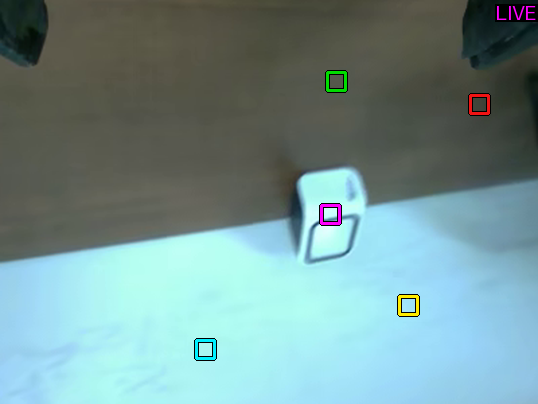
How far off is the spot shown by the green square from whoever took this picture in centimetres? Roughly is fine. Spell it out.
forty-five centimetres
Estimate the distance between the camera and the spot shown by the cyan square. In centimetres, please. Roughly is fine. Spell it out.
fifty-eight centimetres
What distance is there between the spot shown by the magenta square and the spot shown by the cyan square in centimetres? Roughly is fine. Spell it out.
twenty-five centimetres
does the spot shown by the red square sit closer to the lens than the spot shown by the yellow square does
yes
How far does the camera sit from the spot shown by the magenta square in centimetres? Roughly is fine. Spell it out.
fifty-eight centimetres
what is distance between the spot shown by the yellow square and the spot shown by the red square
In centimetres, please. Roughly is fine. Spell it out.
thirty-one centimetres
